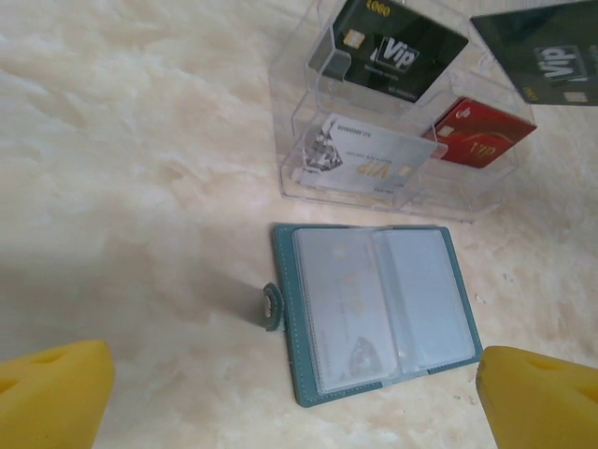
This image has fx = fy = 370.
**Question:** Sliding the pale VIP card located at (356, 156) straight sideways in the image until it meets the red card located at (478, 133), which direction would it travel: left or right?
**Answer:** right

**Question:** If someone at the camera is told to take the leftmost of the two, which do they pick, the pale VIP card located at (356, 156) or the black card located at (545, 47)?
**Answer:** the pale VIP card

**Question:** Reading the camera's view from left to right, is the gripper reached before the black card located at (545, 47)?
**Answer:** yes

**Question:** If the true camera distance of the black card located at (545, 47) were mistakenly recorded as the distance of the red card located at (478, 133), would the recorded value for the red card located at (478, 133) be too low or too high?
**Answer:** too low

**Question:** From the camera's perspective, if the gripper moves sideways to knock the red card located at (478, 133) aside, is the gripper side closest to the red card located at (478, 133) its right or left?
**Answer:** right

